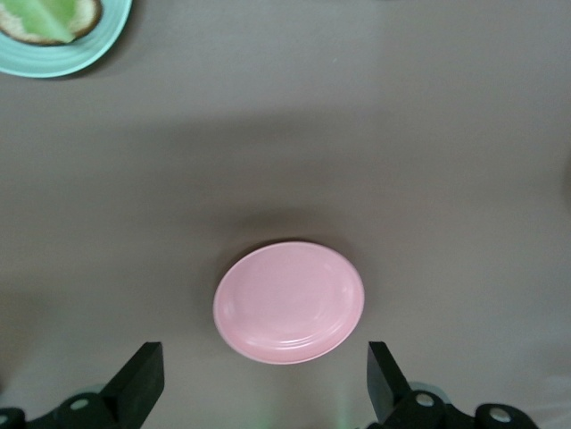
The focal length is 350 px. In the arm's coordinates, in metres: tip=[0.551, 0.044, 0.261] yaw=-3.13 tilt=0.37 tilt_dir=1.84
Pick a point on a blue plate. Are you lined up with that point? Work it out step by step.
Blue plate: pixel (20, 58)
Where the gripper would land: (256, 175)
Offset right in the picture ~ -0.210 m
Offset up in the picture ~ 0.128 m
Picture right, in the arm's axes = (cos(yaw), sin(yaw)) = (cos(-3.13), sin(-3.13)) = (-1.000, -0.012)
Picture up, in the arm's axes = (-sin(yaw), cos(yaw)) = (0.012, -1.000)
Move = offset right * picture right + offset up * picture up = -0.210 * (-1.000, -0.012) + 0.128 * (0.012, -1.000) = (0.212, -0.125) m
New position = tip + move = (0.551, 0.044) + (0.212, -0.125) = (0.763, -0.081) m
Length of the move = sqrt(0.212**2 + (-0.125)**2) = 0.246 m
Lined up (within 0.02 m)? 0.246 >= 0.02, so no
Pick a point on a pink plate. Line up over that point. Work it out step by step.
Pink plate: pixel (290, 299)
Where the gripper would land: (256, 175)
Offset right in the picture ~ 0.036 m
Offset up in the picture ~ -0.178 m
Picture right, in the arm's axes = (cos(yaw), sin(yaw)) = (cos(-3.13), sin(-3.13)) = (-1.000, -0.012)
Picture up, in the arm's axes = (-sin(yaw), cos(yaw)) = (0.012, -1.000)
Move = offset right * picture right + offset up * picture up = 0.036 * (-1.000, -0.012) + (-0.178) * (0.012, -1.000) = (-0.038, 0.178) m
New position = tip + move = (0.551, 0.044) + (-0.038, 0.178) = (0.513, 0.222) m
Length of the move = sqrt((-0.038)**2 + 0.178**2) = 0.182 m
Lined up before the move (within 0.02 m)? 0.182 >= 0.02, so no
